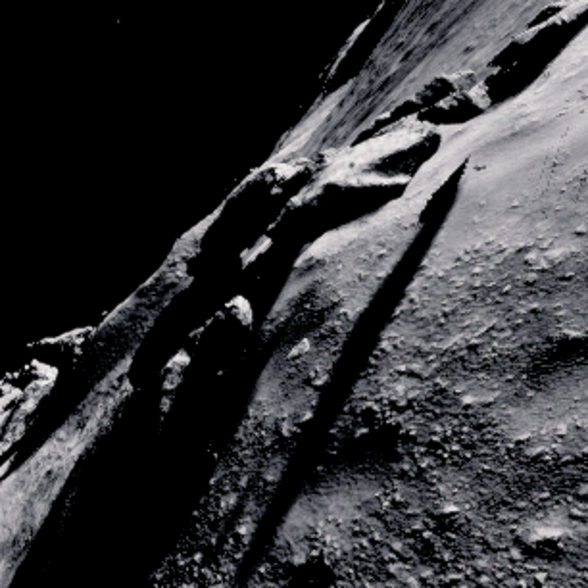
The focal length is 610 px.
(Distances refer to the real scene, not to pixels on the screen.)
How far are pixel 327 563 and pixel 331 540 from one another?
0.53 ft

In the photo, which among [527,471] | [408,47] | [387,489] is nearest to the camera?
[527,471]

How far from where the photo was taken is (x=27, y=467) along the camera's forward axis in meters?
34.3

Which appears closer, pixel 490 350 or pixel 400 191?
pixel 490 350

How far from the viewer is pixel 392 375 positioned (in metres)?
4.48

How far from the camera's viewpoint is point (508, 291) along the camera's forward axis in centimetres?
418

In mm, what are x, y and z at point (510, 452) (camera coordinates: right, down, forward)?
(1154, 867, 3272)

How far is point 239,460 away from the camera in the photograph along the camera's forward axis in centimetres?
529

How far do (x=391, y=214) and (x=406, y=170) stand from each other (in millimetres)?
2128

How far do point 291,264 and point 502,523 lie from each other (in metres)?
5.03

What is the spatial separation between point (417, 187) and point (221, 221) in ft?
8.38

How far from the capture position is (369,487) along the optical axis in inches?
152

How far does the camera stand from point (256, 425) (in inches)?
216

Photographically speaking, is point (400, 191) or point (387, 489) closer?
point (387, 489)

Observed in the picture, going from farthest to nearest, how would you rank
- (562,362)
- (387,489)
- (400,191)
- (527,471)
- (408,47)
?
(408,47) → (400,191) → (387,489) → (562,362) → (527,471)

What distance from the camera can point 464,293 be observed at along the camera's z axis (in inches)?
178

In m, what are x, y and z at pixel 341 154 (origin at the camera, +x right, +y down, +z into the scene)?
(0.31, -0.90, 4.56)

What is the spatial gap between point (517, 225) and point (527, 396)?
1.55 metres

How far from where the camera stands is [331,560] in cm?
366

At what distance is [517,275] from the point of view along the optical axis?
13.8ft

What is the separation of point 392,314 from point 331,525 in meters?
1.85

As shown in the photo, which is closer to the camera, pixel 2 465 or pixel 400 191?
pixel 400 191

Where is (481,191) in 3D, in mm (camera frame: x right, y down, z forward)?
(1489, -758, 5346)
